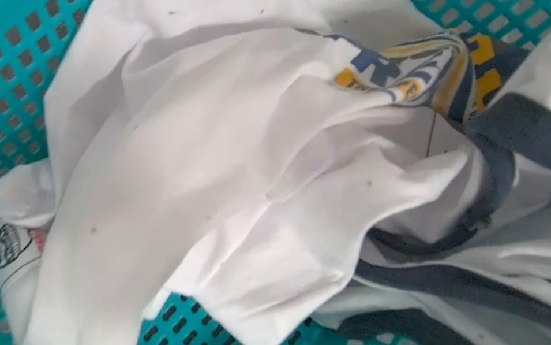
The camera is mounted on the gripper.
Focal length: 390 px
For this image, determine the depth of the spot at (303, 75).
18.5 centimetres.
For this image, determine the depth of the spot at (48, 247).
14.1 centimetres.
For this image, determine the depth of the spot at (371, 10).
25.5 centimetres.
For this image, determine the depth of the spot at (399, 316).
21.0 centimetres.
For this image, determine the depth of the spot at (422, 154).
19.7 centimetres.
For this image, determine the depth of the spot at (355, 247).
17.3 centimetres.
